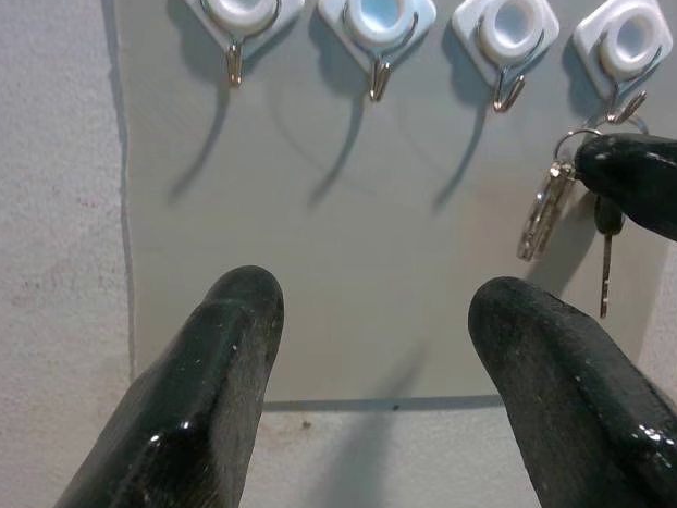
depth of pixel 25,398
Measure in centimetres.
24.4 cm
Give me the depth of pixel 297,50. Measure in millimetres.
207 mm
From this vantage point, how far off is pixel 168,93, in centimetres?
20.7 cm
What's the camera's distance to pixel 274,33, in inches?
8.0 in
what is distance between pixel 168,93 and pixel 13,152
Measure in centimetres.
7.7 cm
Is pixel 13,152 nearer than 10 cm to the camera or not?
no
